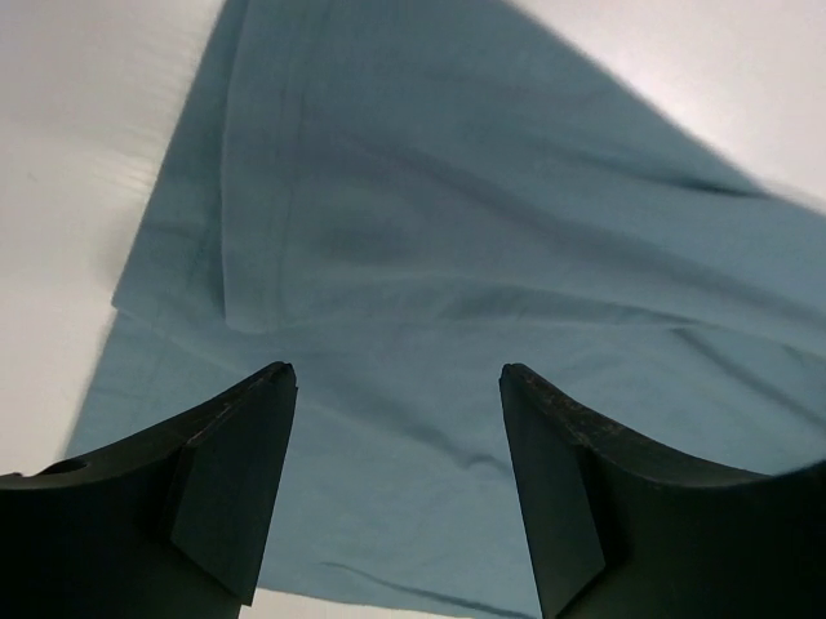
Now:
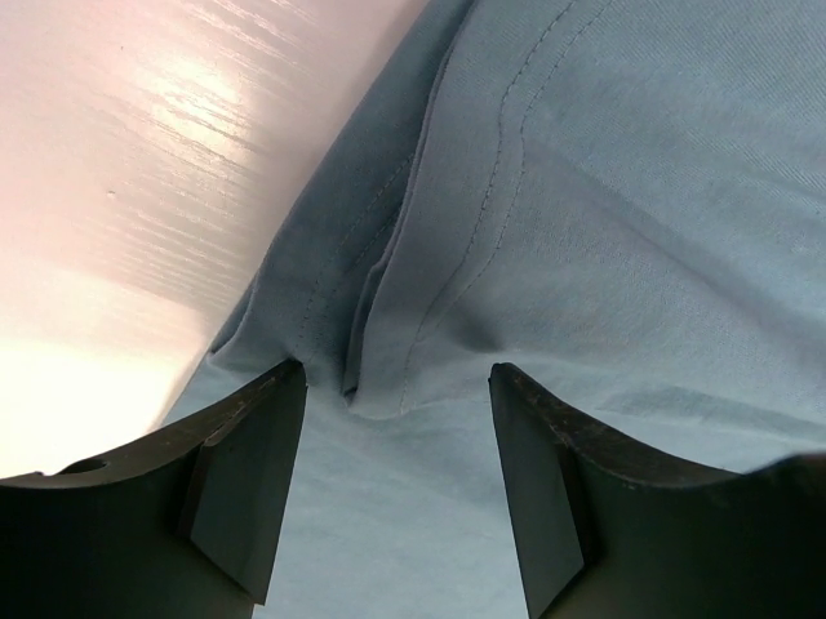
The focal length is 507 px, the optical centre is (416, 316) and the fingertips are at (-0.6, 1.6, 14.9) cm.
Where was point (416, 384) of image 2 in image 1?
[279, 305]
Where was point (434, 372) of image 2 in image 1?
[293, 293]
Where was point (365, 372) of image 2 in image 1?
[229, 290]
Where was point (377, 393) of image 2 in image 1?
[243, 308]
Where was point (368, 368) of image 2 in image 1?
[230, 286]
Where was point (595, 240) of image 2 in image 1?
[376, 171]
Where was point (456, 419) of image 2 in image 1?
[332, 342]
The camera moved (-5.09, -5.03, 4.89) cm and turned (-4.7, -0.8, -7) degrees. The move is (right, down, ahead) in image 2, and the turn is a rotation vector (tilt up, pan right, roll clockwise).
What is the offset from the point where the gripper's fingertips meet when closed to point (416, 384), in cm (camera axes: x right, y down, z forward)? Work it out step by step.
Match in image 1: (279, 305)
Lens distortion: small
With the camera's turn undone = (279, 305) rotated by (4.7, 0.8, 7) degrees = (291, 247)
Disparity in y = 247 − 384 = -137 px
Pixels from centre = 247 − 316 = -69 px
Depth = (focal length × move down − pixels from centre × move ahead) / disparity = (507 × (-5.03) − (-69) × 4.89) / (-137) = (-2550.21 − (-337.41)) / (-137) = -2212.8 / (-137) = 16.2 cm
Right of the camera = (x − centre x) × depth / focal length = (416 − 416) × 16.2 / 507 = 0.0 cm
Down from the camera = (y − centre y) × depth / focal length = (384 − 316) × 16.2 / 507 = 2.2 cm
Offset = (right, down, depth) − fingertips = (0.0, 2.2, 16.2) − (-0.6, 1.6, 14.9) = (0.6, 0.6, 1.3) cm
Between the fingers? maybe
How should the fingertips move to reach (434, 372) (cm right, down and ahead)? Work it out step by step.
Match in image 1: (293, 293)
Lens distortion: small
With the camera's turn undone = (293, 293) rotated by (4.7, 0.8, 7) degrees = (306, 237)
Disparity in y = 237 − 372 = -135 px
Pixels from centre = 237 − 316 = -79 px
Depth = (focal length × move down − pixels from centre × move ahead) / disparity = (507 × (-5.03) − (-79) × 4.89) / (-135) = (-2550.21 − (-386.31)) / (-135) = -2163.9 / (-135) = 16.0 cm
Right of the camera = (x − centre x) × depth / focal length = (434 − 416) × 16.0 / 507 = 0.6 cm
Down from the camera = (y − centre y) × depth / focal length = (372 − 316) × 16.0 / 507 = 1.8 cm
Offset = (right, down, depth) − fingertips = (0.6, 1.8, 16.0) − (-0.6, 1.6, 14.9) = (1.2, 0.2, 1.1) cm
Between the fingers? maybe
